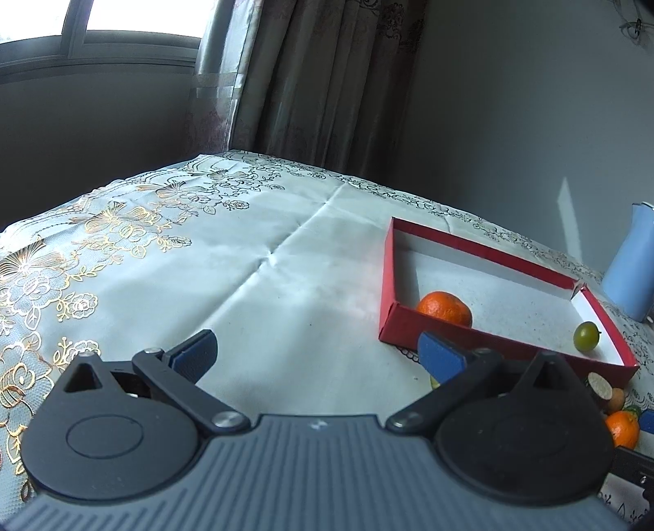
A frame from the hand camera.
Estimate depth: pixel (455, 165). A rough figure will do. Spell it out. -> One thousand one hundred thirty millimetres.
am i right that pixel (230, 113) is further from camera than pixel (240, 428)
(Y/N) -> Y.
What's the camera's distance to pixel (149, 147)? A rough figure will do. Spell it out. -> Six hundred seventy-six millimetres.
I'd like to know how much farther pixel (252, 261) is than pixel (122, 345) from where the camera is. A rough figure will do. Spell it out. -> One hundred seventeen millimetres.
I'd like the distance from the camera to pixel (167, 172). A rough figure will do. Spell it out. -> Four hundred forty-seven millimetres.
Distance between pixel (240, 428) and pixel (167, 172) please
A rough figure will do. Spell it out. -> Four hundred eighty-seven millimetres.
